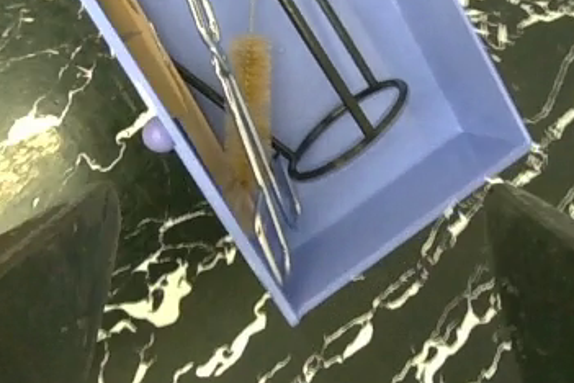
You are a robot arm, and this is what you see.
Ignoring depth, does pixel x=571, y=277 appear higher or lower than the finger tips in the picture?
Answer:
lower
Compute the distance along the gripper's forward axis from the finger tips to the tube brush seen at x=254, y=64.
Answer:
~17.2 cm
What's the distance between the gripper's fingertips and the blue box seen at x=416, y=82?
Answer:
~27.4 cm
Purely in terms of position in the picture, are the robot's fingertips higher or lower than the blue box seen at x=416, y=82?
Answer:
lower
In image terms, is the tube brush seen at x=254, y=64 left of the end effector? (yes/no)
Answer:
yes
